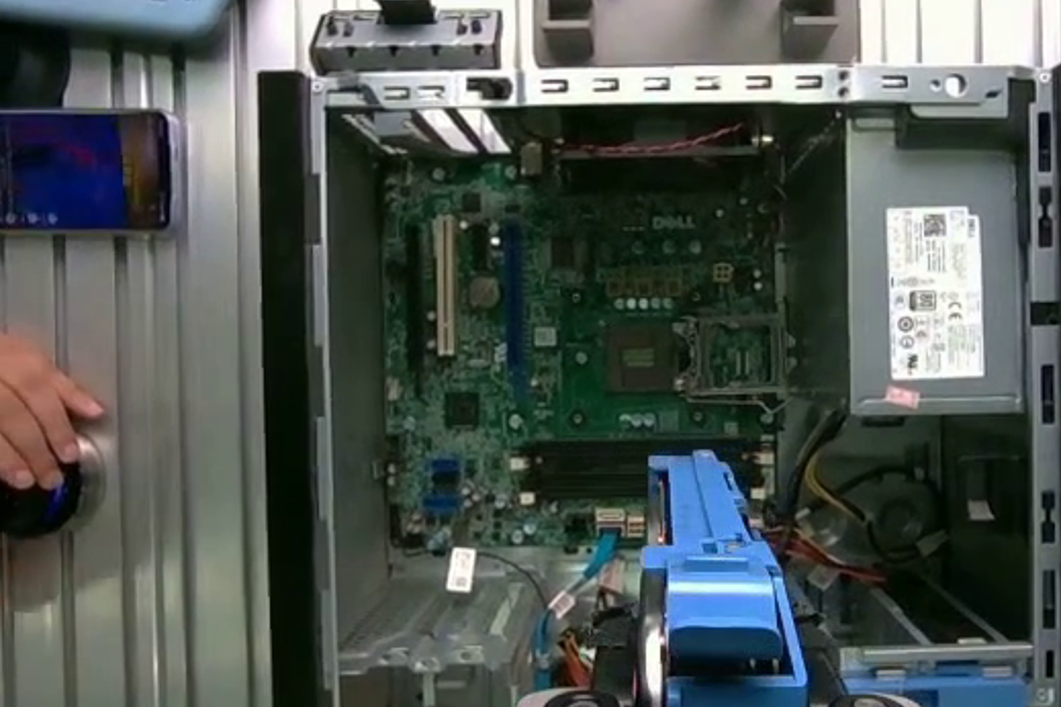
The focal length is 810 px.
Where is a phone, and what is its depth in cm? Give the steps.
Pixel: (70, 170)
Edges: (86, 111), (86, 229)
Span in pixels = 229 - 111 = 118 px
Physical span ≈ 7.4 cm
Depth = focal length * physical span / span in pixels = 810 * 7.4 / 118 = 50.8 cm
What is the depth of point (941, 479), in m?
0.516
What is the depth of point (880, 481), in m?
0.517
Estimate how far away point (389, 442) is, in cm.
49.9
